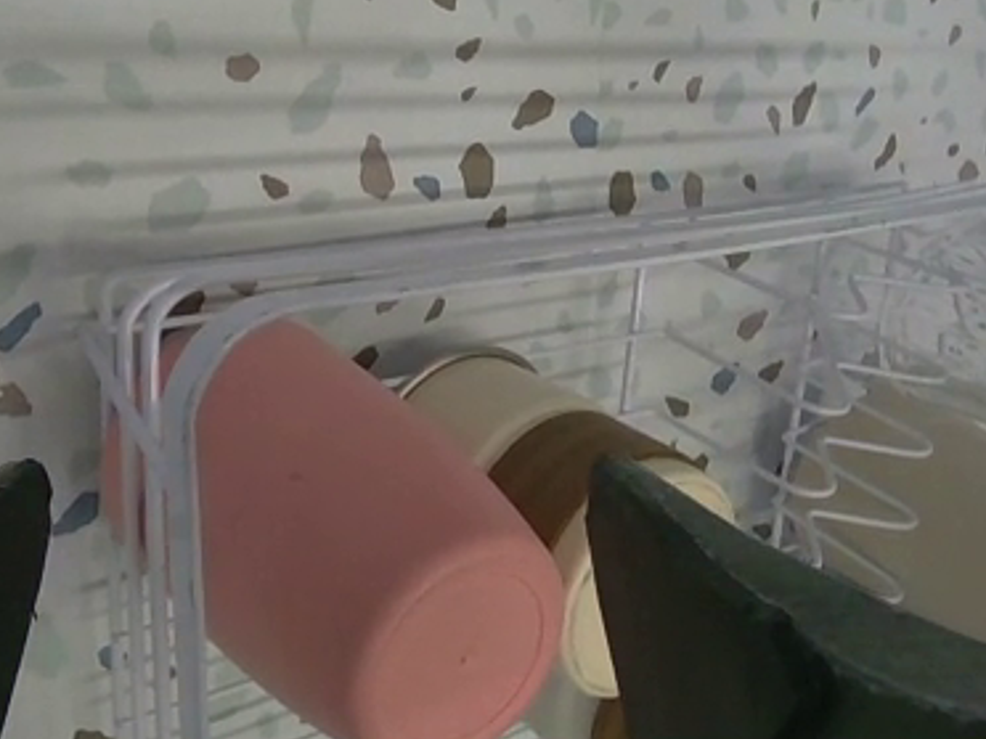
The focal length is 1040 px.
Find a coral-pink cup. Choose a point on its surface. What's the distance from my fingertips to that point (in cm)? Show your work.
Where the fingertips would meet: pixel (320, 470), depth ≈ 14.8 cm
Coral-pink cup: pixel (380, 589), depth ≈ 18.8 cm
Ahead = object depth − fingertip depth = 18.8 − 14.8 = 4.0 cm
Right of the fingertips ≈ 0.9 cm
Down from the fingertips ≈ 2.8 cm
Distance = √(ahead² + right² + down²) = √(4.0² + 0.9² + 2.8²) = 5.0 cm
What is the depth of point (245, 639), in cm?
21.5
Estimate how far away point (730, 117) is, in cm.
41.0
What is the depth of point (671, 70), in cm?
38.5
